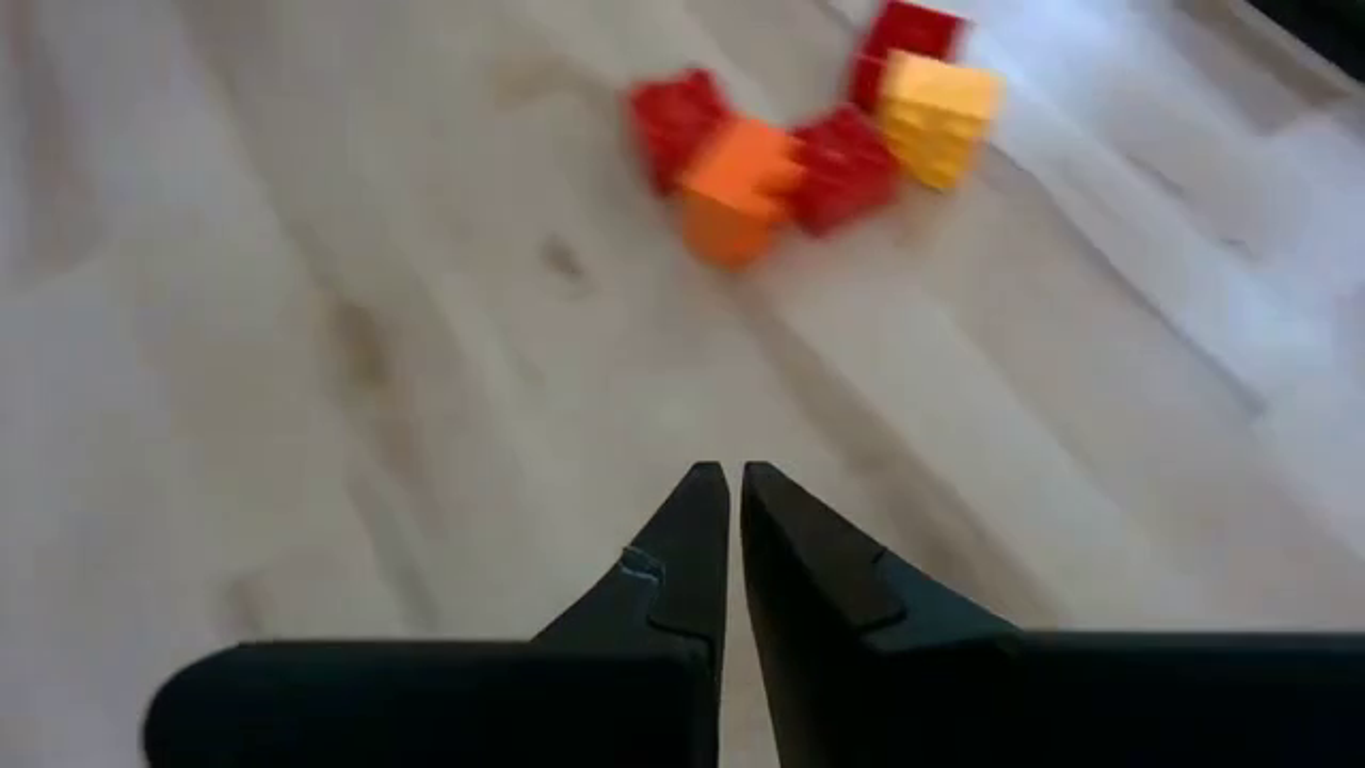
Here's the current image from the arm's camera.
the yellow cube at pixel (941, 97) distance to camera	0.206m
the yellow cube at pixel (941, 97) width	0.032m
